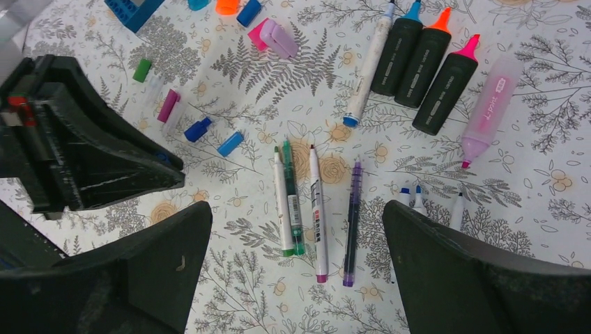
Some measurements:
Give the straight-line distance between the thin white pen @ (458, 205) and the tool tip. A rough figure will do.
=> 18 centimetres
